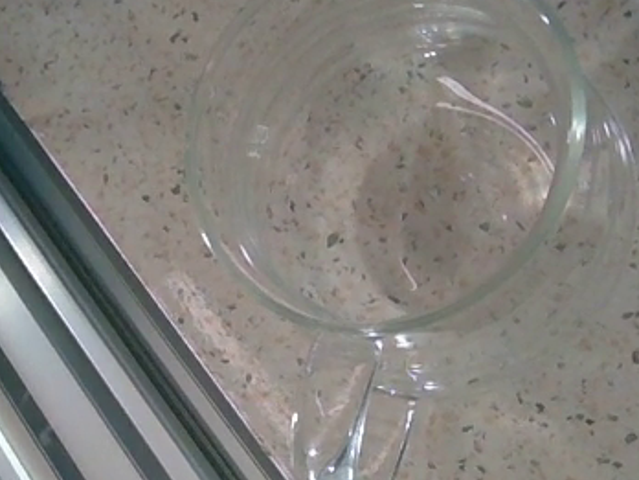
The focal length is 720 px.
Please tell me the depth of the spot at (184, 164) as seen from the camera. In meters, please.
Looks like 0.261 m.
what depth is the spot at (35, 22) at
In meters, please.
0.294 m, roughly.
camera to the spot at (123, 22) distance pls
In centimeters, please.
Around 28.0 cm.
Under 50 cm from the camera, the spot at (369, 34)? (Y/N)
Y.
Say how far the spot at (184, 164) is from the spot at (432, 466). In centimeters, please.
13.5 cm or so.
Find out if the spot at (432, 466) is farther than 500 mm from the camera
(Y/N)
N.
